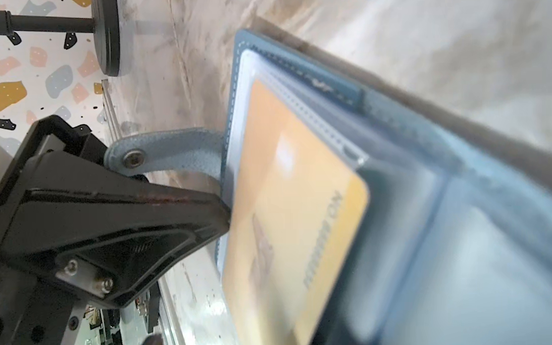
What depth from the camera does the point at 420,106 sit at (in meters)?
0.07

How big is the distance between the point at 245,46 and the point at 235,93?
0.02 metres

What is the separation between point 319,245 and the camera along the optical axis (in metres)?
0.07

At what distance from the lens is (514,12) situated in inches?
2.13

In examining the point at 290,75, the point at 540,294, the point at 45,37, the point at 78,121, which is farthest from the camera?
the point at 78,121

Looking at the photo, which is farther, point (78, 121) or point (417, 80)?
point (78, 121)

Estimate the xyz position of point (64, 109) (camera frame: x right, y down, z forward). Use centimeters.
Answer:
(-38.2, -10.6, 55.7)

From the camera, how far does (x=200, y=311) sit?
20.7 cm

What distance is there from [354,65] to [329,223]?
0.04 meters

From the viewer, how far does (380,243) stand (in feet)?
0.22

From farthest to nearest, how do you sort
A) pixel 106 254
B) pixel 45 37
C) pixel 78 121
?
pixel 78 121
pixel 45 37
pixel 106 254

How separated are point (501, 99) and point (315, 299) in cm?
4.6

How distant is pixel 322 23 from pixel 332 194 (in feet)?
0.15

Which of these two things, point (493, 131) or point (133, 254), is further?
point (133, 254)

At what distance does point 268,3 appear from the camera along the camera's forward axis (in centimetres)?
10.5

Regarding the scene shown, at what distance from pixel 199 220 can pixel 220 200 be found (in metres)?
0.01

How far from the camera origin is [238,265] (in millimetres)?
118

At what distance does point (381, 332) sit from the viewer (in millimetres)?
71

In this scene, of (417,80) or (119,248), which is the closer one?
(417,80)

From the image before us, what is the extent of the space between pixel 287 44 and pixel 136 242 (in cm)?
10.7

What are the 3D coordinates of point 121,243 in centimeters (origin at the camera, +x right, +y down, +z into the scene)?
(-7.1, 3.0, 14.7)

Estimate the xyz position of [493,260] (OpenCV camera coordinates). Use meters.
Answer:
(0.030, 0.011, 0.053)

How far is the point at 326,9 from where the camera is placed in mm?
85
